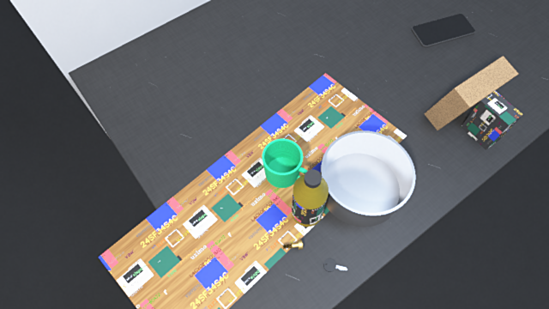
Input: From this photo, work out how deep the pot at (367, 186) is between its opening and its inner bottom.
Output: 81 mm
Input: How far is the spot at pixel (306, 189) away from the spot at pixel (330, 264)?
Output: 184 mm
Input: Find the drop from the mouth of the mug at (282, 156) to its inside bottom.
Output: 68 mm
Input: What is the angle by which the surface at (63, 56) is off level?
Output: 90 degrees
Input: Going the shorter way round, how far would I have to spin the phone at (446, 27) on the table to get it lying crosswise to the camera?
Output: 19 degrees
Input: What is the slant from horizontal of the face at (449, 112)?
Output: 90 degrees
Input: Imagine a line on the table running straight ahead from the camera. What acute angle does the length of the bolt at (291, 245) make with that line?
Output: 83 degrees
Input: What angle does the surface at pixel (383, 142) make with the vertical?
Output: 3 degrees
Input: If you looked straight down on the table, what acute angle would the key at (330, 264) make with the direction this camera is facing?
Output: 86 degrees
